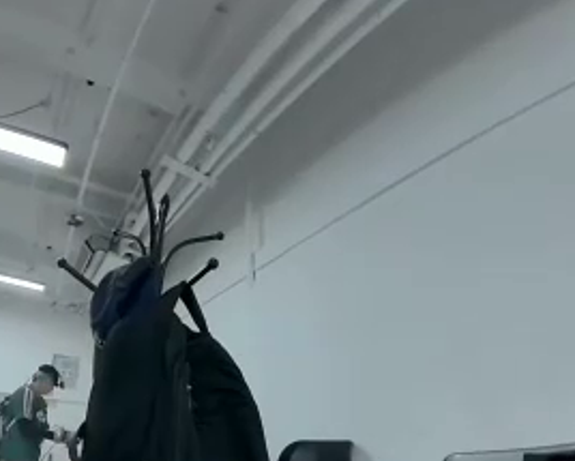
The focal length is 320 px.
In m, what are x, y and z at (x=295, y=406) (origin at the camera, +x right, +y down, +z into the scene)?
(0.049, 0.771, 1.291)

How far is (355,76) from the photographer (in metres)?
1.917

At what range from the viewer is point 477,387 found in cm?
83.0

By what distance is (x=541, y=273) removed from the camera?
2.764ft

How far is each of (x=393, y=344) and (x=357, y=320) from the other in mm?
196

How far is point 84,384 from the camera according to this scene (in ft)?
11.947

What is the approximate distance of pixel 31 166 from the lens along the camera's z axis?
245.2 cm

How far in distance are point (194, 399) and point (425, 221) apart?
1.066m

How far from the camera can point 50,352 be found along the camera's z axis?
11.538 feet

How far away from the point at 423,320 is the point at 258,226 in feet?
4.140

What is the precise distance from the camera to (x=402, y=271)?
120.5cm

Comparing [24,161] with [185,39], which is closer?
[185,39]

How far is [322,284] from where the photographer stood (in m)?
1.478

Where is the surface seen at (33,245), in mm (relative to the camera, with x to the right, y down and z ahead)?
(-3037, 22, 3264)

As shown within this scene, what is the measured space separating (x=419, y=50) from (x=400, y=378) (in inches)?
61.43

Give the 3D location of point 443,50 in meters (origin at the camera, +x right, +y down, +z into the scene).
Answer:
(0.734, -0.879, 1.480)

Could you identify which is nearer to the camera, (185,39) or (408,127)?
(408,127)

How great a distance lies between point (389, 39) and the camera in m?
1.812

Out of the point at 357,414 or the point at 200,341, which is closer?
the point at 200,341

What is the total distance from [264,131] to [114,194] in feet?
5.103

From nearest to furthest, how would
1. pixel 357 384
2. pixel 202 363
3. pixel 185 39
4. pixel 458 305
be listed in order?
1. pixel 202 363
2. pixel 458 305
3. pixel 357 384
4. pixel 185 39

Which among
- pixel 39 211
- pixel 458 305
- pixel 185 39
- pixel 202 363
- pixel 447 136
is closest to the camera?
pixel 202 363

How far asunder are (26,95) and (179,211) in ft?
5.136
